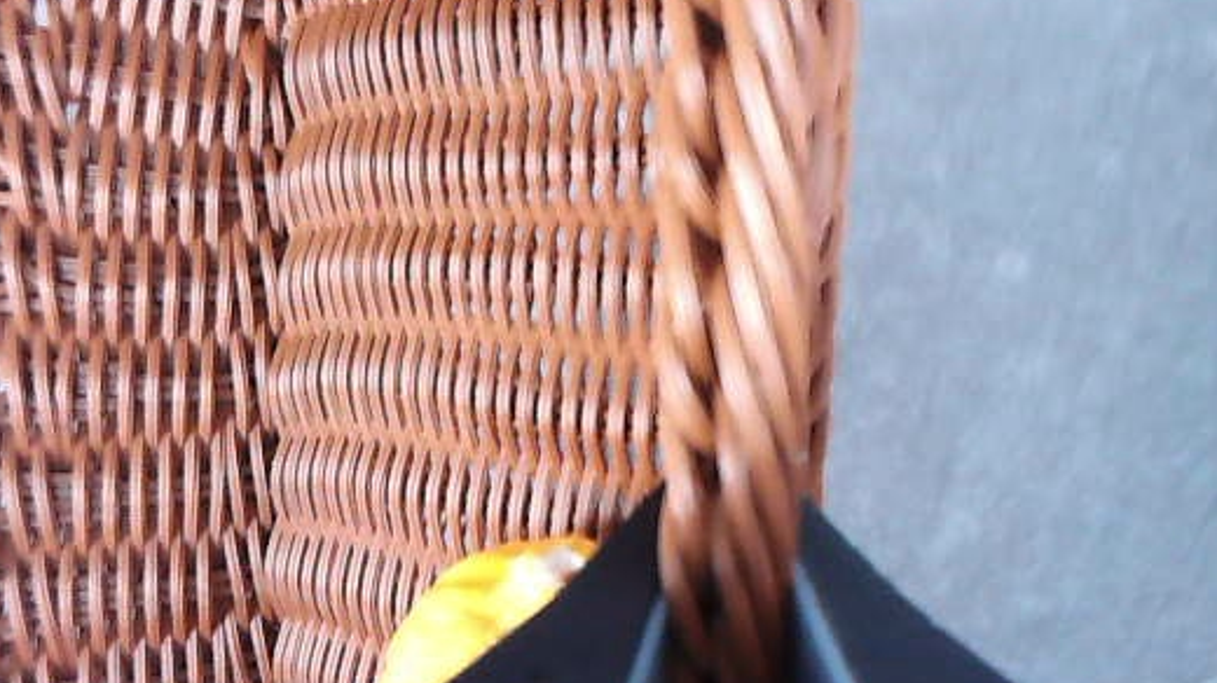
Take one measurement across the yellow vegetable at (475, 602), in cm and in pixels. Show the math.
Physical size ≈ 3.7 cm
Opposite edges: (377, 681), (559, 537)
Apparent size = √((559 - 377)² + (681 - 537)²) = 232 px
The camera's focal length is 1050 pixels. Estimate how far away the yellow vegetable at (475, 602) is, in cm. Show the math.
Depth = focal length · physical size / apparent size = 1050 · 3.7 / 232 = 16.7 cm
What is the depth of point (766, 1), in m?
0.099
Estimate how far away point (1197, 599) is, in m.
0.302
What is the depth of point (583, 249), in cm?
19.6
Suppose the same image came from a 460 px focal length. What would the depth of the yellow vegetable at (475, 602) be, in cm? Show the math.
Depth = focal length · physical size / apparent size = 460 · 3.7 / 232 = 7.3 cm
